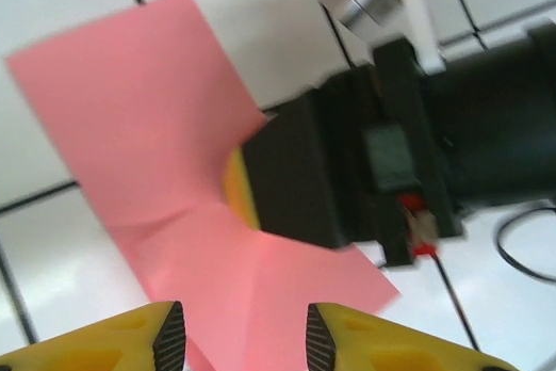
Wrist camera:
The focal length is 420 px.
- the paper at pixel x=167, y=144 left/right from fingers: Left 0.037 m
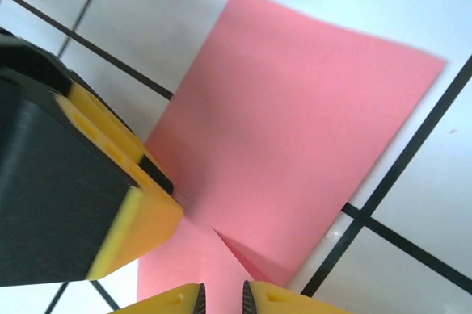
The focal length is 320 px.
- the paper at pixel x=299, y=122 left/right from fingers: Right 0.030 m
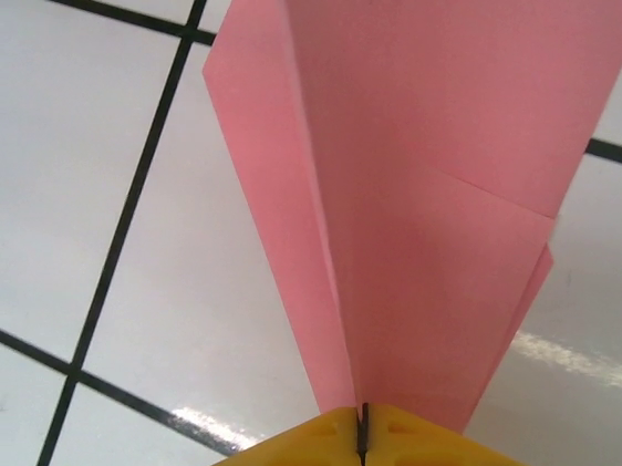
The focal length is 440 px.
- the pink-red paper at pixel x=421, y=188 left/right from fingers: Right 0.014 m
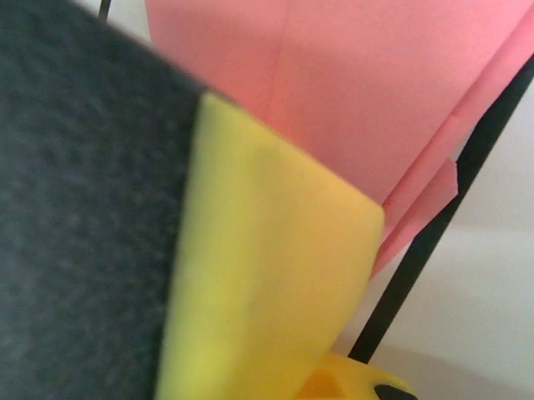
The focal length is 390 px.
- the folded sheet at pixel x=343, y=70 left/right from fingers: Right 0.018 m
